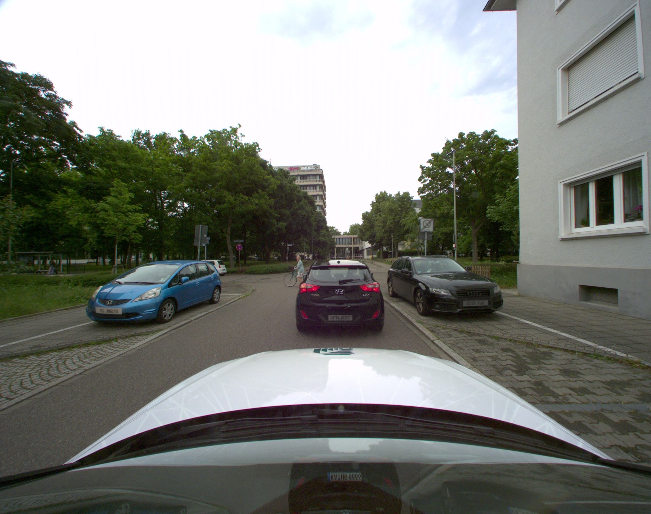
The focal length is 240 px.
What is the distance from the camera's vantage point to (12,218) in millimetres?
7076

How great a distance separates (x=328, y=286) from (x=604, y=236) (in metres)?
6.54

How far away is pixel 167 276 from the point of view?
7.75 meters

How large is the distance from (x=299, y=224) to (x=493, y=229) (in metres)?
23.2

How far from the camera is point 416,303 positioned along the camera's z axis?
20.4ft

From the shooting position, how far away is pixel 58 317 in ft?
21.1

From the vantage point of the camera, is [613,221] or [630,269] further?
[613,221]

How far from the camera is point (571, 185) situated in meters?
6.51

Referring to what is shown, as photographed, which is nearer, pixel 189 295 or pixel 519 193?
pixel 189 295

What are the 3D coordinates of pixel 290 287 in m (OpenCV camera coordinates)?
(-2.01, 1.63, 12.50)

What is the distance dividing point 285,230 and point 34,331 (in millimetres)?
23000

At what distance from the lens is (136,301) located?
218 inches

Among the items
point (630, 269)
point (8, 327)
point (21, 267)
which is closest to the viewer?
point (630, 269)

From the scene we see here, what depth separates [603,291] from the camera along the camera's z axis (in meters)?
5.80

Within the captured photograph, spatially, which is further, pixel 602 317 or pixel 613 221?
pixel 613 221

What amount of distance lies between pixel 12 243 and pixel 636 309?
15.7 meters

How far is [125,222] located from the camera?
16.6 meters

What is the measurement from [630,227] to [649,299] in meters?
1.56

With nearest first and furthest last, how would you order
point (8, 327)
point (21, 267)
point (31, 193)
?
point (8, 327), point (21, 267), point (31, 193)

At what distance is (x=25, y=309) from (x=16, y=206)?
123 inches

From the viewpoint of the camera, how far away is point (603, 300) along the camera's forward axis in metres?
5.82

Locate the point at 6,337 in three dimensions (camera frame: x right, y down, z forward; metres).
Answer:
(-6.35, 1.59, 4.78)

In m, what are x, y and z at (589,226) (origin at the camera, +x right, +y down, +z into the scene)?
(6.55, -0.73, 6.14)
